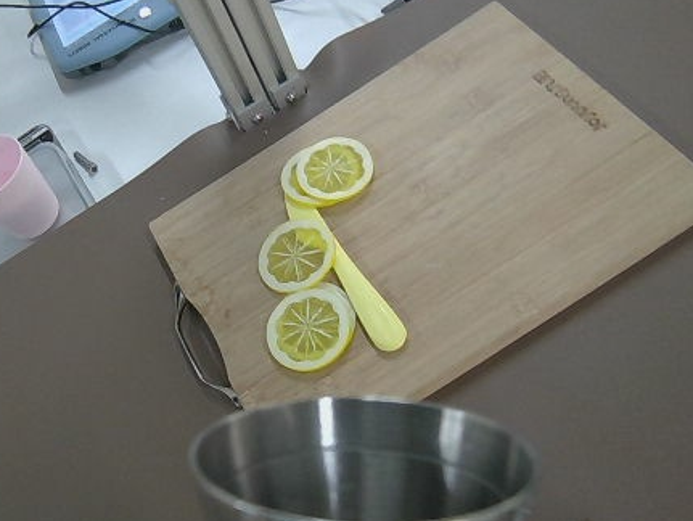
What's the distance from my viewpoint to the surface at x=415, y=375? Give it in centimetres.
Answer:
46.8
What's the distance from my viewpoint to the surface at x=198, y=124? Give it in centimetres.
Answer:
80.0
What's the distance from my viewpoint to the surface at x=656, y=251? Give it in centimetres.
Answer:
49.2
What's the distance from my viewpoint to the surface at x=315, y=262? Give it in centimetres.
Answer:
51.4
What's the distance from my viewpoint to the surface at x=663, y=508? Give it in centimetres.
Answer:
41.5
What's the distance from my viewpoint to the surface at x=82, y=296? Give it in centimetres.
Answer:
58.2
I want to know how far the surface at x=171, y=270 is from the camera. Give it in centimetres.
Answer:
55.3
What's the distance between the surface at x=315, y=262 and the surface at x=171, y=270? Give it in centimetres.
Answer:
11.7
